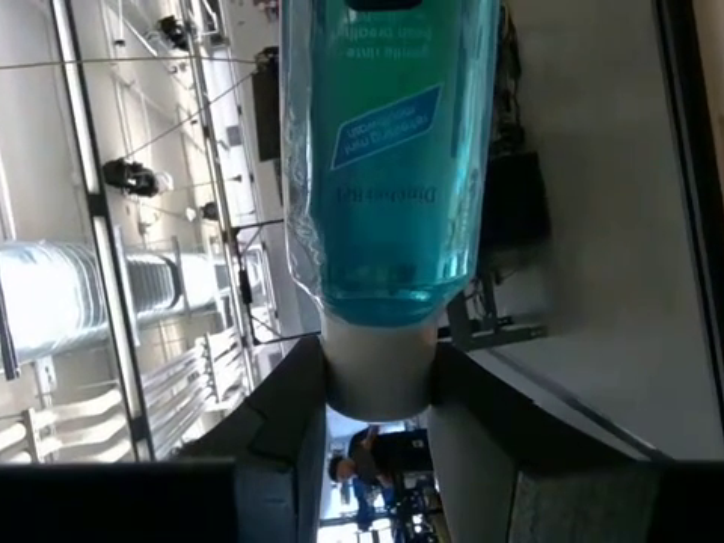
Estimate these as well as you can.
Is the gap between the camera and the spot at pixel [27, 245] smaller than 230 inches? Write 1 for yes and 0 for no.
1
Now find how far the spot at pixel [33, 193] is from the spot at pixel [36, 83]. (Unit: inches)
It's about 31.1 inches.
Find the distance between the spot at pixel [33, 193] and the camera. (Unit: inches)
The camera is 121.9 inches from the spot at pixel [33, 193].
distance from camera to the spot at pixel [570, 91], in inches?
Estimated at 86.3 inches.
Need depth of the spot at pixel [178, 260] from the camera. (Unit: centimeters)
The spot at pixel [178, 260] sits about 409.9 centimeters away.
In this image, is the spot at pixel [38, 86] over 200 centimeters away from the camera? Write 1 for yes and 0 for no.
1
